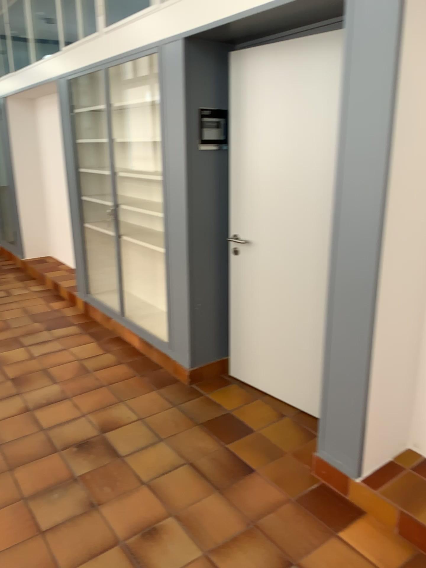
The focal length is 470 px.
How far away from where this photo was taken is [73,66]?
3643 mm

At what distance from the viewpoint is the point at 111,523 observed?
6.66 ft

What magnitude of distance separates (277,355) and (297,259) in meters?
0.64

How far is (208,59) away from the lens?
2750 millimetres

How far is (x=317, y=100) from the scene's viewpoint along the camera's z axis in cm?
237

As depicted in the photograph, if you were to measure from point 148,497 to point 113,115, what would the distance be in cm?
319

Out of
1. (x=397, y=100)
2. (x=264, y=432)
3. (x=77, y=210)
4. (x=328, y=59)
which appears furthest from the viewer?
(x=77, y=210)

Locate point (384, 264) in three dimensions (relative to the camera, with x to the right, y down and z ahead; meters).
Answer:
(0.72, -0.06, 1.96)

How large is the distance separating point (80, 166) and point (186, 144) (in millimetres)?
1996

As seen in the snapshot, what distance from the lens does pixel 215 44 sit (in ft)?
8.88

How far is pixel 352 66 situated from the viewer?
1.76 metres

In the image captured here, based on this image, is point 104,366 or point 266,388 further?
point 104,366

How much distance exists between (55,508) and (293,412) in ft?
4.66

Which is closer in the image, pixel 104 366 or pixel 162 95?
pixel 162 95

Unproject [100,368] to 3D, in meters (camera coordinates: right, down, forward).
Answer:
(-0.82, 0.66, 3.44)

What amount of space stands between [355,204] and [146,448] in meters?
1.66

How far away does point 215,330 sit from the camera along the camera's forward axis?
329 cm

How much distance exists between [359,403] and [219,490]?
772 mm

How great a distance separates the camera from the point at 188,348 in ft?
10.6

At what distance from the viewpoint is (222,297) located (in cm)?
326

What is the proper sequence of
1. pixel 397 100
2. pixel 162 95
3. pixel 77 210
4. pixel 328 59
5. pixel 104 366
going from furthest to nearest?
pixel 77 210 > pixel 104 366 > pixel 162 95 > pixel 328 59 > pixel 397 100

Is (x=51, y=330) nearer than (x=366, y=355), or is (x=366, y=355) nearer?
(x=366, y=355)

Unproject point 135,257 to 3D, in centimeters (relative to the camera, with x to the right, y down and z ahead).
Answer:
(-69, -18, 423)
